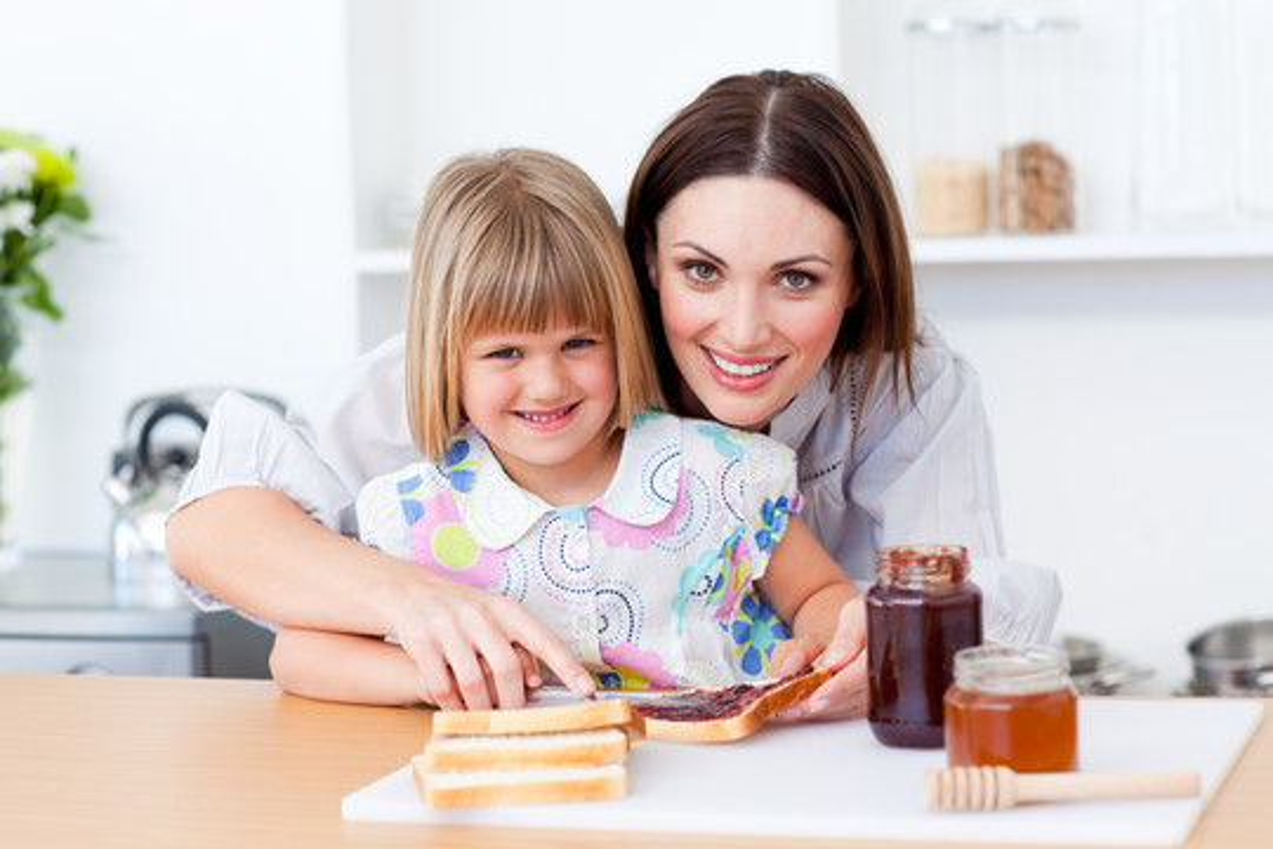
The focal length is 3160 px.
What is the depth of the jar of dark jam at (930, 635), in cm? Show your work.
Endpoints: (925, 547), (925, 749)
Physical size ≈ 10.8 cm
Apparent size = 749 - 547 = 202 px
Distance from the camera = focal length * physical size / apparent size = 3160 * 10.8 / 202 = 169.0 cm
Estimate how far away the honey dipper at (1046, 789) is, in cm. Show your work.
Endpoints: (925, 789), (1200, 789)
Physical size ≈ 13.6 cm
Apparent size = 1200 - 925 = 275 px
Distance from the camera = focal length * physical size / apparent size = 3160 * 13.6 / 275 = 156.3 cm
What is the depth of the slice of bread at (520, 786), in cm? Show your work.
Endpoints: (416, 783), (629, 790)
Physical size ≈ 10.9 cm
Apparent size = sqrt((629 - 416)^2 + (790 - 783)^2) = 213 px
Distance from the camera = focal length * physical size / apparent size = 3160 * 10.9 / 213 = 161.7 cm
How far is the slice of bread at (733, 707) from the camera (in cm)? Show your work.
Endpoints: (632, 708), (834, 675)
Physical size ≈ 11.4 cm
Apparent size = sqrt((834 - 632)^2 + (708 - 675)^2) = 205 px
Distance from the camera = focal length * physical size / apparent size = 3160 * 11.4 / 205 = 175.7 cm
